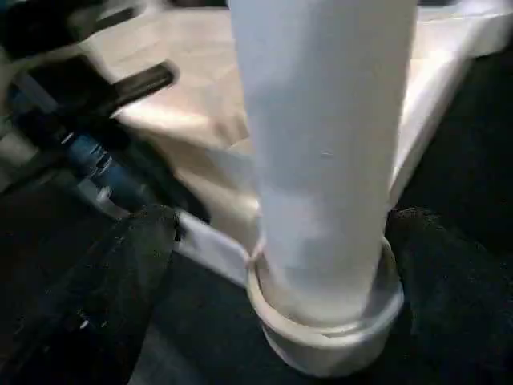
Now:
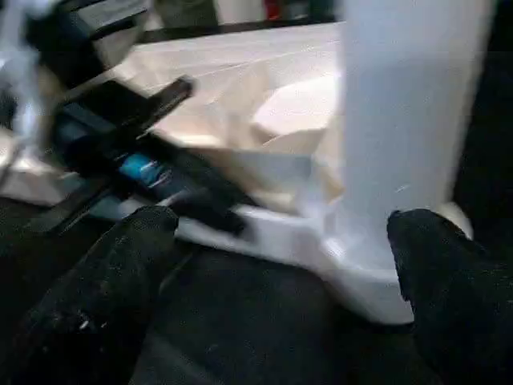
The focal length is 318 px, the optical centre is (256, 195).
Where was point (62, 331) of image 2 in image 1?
on the gripper
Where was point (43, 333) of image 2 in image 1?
on the gripper
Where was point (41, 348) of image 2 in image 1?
on the gripper
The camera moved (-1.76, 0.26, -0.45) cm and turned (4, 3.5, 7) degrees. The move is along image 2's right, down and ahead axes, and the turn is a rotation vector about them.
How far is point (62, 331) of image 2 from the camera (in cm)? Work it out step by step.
Same point in image 1: it moves with the camera, so can't triangulate
Estimated depth ≈ 5.8 cm
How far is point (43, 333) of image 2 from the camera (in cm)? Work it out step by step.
Same point in image 1: it moves with the camera, so can't triangulate
Estimated depth ≈ 5.7 cm
